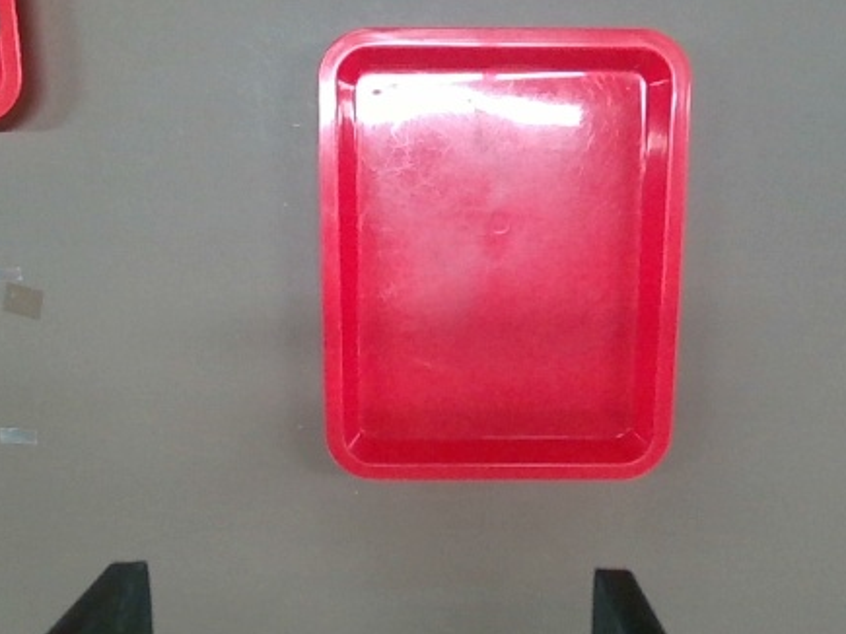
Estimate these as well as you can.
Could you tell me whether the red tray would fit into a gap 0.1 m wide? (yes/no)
no

